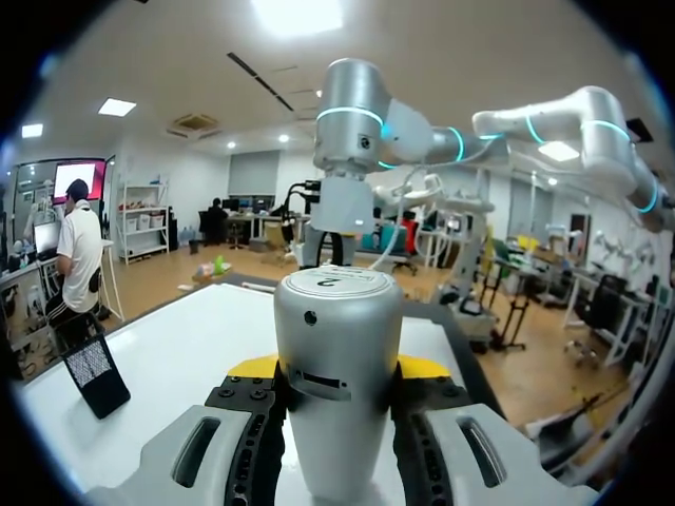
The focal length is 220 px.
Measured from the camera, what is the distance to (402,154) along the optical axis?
334mm

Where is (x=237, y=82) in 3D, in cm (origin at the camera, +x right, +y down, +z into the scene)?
(-132.6, -225.2, 190.7)

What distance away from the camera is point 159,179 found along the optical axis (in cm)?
336.3

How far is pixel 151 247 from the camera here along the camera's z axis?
344.8 centimetres

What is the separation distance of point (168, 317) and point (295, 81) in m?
2.924

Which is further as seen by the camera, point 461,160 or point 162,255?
point 162,255

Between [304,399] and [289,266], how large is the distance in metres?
3.738

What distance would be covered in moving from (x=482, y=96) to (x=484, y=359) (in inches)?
113.30

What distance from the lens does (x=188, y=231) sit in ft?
14.585

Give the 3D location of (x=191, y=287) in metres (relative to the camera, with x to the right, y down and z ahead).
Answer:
(-1.881, 0.328, 2.305)

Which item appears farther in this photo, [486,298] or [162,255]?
[162,255]

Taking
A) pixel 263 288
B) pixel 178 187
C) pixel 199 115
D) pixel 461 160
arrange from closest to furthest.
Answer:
pixel 461 160, pixel 263 288, pixel 199 115, pixel 178 187

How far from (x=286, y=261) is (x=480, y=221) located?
3.142 m

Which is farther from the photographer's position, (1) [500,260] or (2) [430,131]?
(1) [500,260]

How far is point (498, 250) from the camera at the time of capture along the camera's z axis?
1.829 metres

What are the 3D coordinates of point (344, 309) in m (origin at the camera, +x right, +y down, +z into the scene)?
(0.000, 0.015, 0.067)

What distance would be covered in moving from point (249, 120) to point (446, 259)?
4.776 m

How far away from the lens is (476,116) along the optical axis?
0.461 metres

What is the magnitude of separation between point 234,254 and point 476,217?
13.561 ft

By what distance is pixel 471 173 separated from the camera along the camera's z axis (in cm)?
440.0

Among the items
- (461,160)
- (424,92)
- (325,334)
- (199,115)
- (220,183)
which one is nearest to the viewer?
(325,334)

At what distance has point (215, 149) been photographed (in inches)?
175.20

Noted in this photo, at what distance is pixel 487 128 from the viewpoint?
440 millimetres
